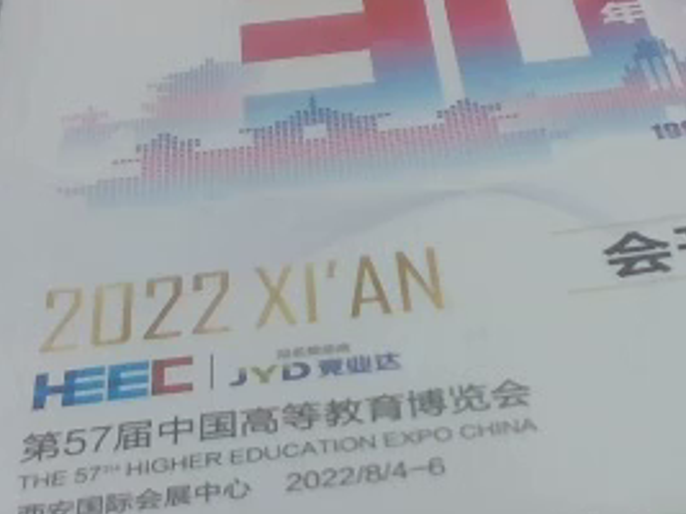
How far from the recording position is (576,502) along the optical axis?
25.5 cm

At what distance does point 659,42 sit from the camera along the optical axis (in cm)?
35.2

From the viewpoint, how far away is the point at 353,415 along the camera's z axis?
0.912 feet

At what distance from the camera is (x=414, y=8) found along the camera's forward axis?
0.38m

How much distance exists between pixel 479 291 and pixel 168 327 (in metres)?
0.06

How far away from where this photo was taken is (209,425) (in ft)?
0.92

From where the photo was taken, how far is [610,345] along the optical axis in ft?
0.93

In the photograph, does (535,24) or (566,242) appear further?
(535,24)

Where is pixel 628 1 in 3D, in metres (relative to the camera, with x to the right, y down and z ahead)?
(0.067, -0.060, 0.366)

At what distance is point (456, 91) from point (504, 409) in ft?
0.33

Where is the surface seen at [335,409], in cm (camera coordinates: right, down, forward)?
(-0.1, 2.8, 28.0)

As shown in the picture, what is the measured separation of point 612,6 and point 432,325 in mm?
111

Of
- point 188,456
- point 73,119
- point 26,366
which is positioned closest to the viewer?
point 188,456

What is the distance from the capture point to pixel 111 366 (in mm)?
297

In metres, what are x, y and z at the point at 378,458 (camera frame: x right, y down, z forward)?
(0.006, 0.035, 0.269)

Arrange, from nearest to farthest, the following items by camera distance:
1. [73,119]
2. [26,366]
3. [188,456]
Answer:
[188,456] < [26,366] < [73,119]

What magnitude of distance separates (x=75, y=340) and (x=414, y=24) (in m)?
0.12

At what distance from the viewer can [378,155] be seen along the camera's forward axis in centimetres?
33.6

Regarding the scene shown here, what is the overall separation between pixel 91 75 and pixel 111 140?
0.03 m

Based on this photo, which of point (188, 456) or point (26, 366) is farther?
point (26, 366)

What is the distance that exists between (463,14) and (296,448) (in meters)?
0.14

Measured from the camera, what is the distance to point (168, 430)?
282 millimetres
